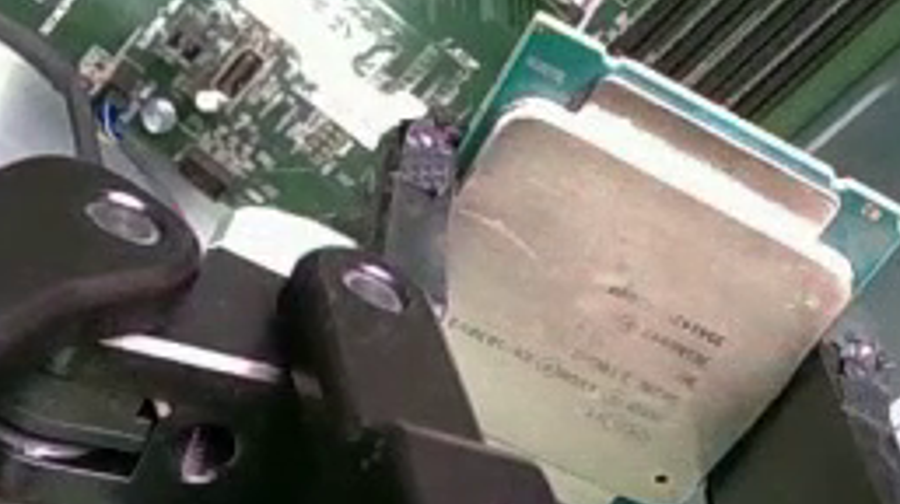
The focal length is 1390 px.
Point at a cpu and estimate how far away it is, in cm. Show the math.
Pixel: (618, 355)
Edges: (449, 203), (785, 383)
Span in pixels = √((785 − 449)² + (383 − 203)²) = 381 px
True span ≈ 4.1 cm
Distance = focal length × true span / span in pixels = 1390 × 4.1 / 381 = 15.0 cm
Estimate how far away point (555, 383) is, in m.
0.15
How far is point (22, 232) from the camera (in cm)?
10.1
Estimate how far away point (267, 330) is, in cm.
11.6
